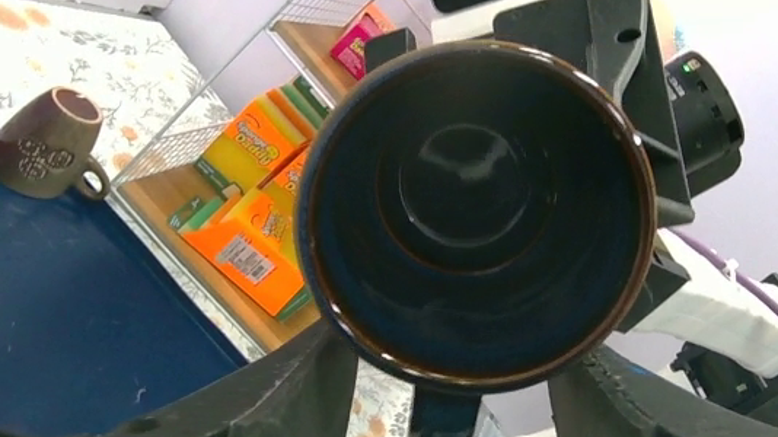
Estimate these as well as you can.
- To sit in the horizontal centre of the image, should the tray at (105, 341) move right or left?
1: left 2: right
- 2
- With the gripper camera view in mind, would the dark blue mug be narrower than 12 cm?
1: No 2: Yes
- 2
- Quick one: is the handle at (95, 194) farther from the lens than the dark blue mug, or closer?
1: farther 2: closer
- 1
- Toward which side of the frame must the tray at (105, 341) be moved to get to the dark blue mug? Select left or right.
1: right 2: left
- 1
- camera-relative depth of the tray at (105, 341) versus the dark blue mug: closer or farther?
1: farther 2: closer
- 1
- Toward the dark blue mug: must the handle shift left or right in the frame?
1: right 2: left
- 1
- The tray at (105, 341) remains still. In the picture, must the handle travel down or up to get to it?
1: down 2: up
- 1
